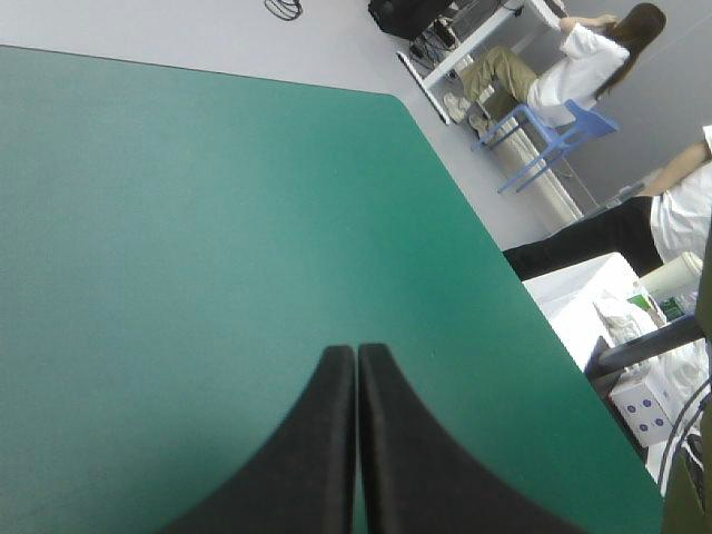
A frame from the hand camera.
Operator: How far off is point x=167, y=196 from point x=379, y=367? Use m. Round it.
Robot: ~0.4 m.
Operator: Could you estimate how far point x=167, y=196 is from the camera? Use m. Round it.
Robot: ~0.5 m.
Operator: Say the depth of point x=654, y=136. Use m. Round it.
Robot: ~3.8 m.
